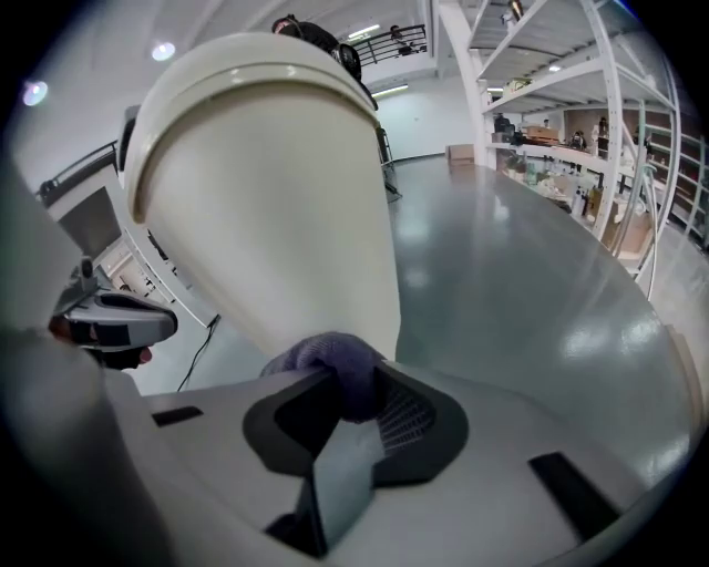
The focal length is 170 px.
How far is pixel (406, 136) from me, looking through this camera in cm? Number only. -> 410.6
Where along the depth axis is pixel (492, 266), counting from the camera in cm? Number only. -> 42.5
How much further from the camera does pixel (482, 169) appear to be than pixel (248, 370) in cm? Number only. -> 108.8
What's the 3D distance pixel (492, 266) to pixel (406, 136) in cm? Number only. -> 578.1
